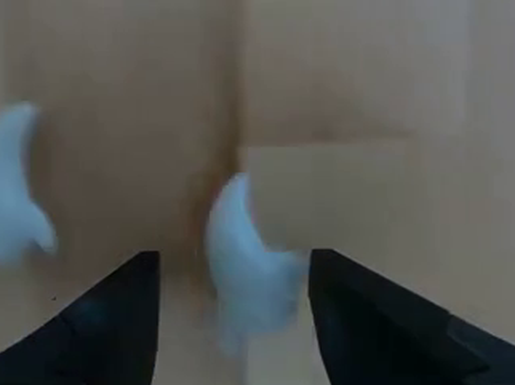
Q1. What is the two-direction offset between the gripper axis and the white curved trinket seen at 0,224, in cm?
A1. 4.7 centimeters left and 1.2 centimeters up, roughly.

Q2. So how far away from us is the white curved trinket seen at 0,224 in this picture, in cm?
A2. It's 10.2 centimeters away.

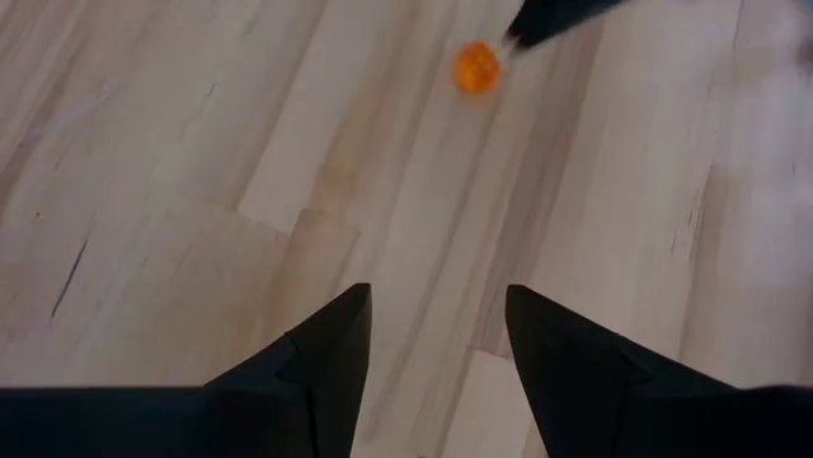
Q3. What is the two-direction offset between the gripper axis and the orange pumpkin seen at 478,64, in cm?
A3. 2.3 centimeters right and 6.4 centimeters up, roughly.

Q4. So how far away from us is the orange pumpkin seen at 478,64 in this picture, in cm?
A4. It's 19.9 centimeters away.

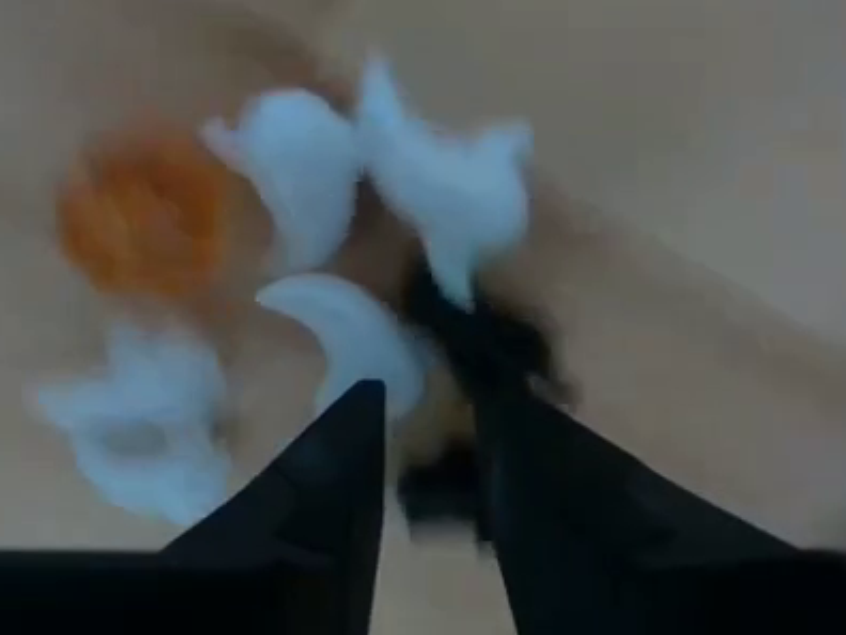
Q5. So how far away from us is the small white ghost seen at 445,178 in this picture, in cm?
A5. It's 9.2 centimeters away.

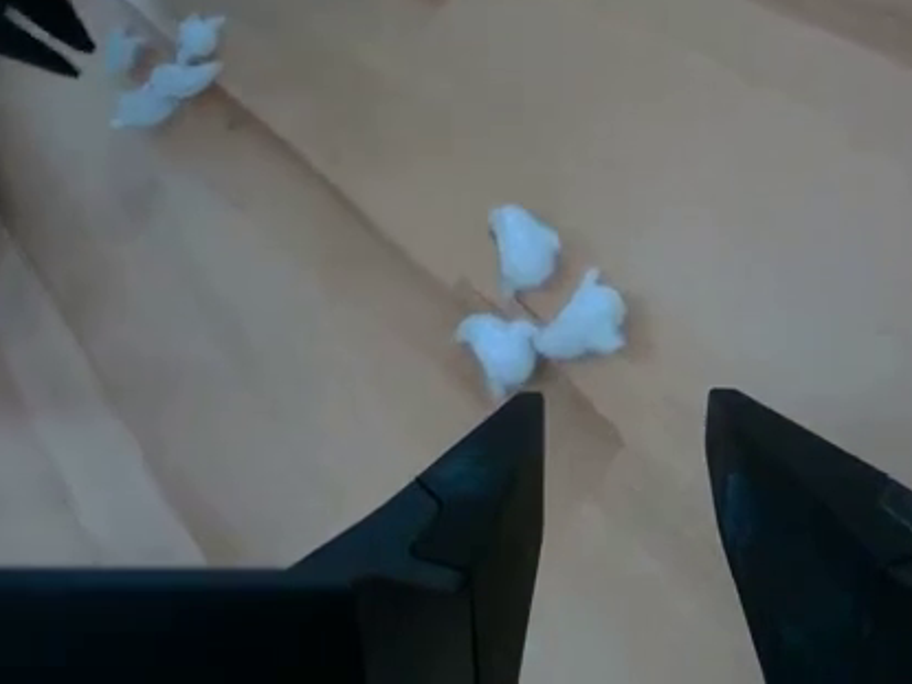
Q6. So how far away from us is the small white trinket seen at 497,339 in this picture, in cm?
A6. It's 19.4 centimeters away.

